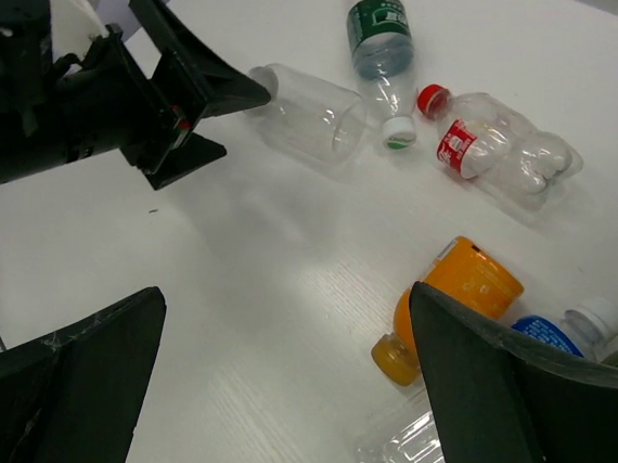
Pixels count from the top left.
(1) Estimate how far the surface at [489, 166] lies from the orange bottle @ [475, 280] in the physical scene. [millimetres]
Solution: 114 mm
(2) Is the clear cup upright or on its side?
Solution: on its side
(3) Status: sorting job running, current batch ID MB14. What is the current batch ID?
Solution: The current batch ID is MB14.
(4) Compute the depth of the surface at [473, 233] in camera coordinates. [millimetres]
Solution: 382 mm
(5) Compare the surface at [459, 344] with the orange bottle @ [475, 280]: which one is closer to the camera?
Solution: the surface at [459, 344]
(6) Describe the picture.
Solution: Several plastic bottles and a clear cup lie on a white surface, with a black robot gripper reaching in from the left and dark gripper fingers at the bottom.
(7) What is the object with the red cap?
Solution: a clear plastic bottle
